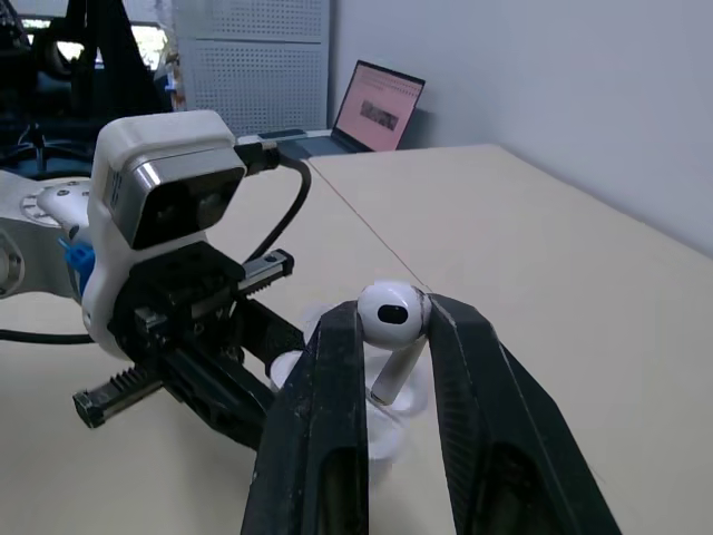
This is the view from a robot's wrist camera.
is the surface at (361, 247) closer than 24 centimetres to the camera no
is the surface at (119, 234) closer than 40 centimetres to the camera yes
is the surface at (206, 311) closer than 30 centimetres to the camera yes
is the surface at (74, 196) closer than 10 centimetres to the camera no
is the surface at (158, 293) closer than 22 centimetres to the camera yes
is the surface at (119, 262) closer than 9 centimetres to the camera no
